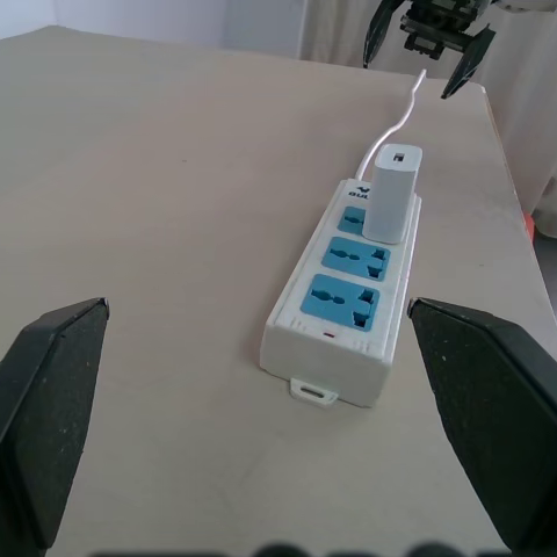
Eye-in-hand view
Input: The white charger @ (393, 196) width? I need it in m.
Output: 0.023 m
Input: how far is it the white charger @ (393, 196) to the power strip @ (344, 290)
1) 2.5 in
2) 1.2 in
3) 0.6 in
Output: 1
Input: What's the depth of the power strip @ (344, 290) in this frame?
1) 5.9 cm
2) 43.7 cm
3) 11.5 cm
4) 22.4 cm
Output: 4
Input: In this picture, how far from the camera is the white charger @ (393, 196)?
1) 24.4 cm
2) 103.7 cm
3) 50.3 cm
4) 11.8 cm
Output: 1
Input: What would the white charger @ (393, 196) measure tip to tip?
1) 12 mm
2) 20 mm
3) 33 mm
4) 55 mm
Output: 4
